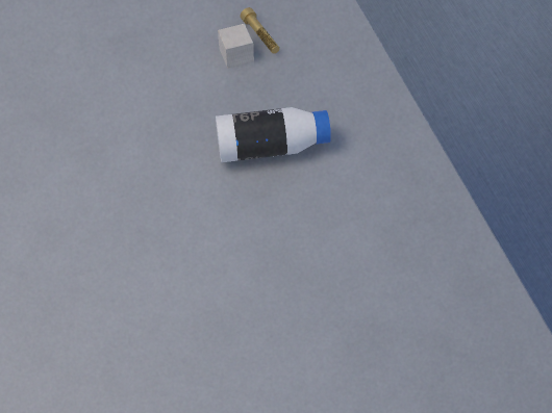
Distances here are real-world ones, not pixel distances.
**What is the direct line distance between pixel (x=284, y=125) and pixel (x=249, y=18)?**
172 millimeters.

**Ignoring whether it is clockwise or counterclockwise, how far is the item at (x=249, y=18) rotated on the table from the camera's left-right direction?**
60 degrees.

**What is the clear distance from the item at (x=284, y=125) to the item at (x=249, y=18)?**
93 millimeters.

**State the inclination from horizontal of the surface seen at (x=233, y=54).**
90 degrees.

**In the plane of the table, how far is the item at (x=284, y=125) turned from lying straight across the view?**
8 degrees.

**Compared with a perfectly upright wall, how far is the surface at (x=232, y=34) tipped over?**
90 degrees.

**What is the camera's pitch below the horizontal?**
56 degrees.

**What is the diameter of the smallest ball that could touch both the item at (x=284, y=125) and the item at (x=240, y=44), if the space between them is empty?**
84 millimeters.

